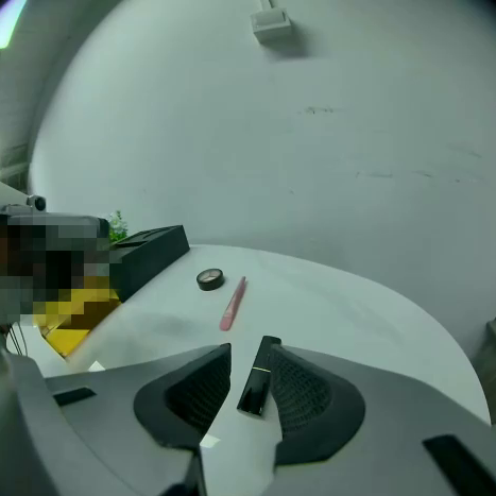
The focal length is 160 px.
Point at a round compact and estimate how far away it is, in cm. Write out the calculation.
Position in the image: (210, 279)
Edge pixels: (198, 282), (224, 276)
Apparent span = √((224 − 198)² + (282 − 276)²) = 27 px
Actual span ≈ 4.7 cm
Depth = focal length × actual span / apparent span = 160 × 4.7 / 27 = 27.9 cm
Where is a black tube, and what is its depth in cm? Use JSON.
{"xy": [256, 393], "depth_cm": 12.1}
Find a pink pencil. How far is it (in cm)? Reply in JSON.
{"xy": [233, 302], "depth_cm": 23.3}
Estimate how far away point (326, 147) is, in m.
0.294
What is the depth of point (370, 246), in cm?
36.9
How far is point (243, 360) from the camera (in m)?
0.157
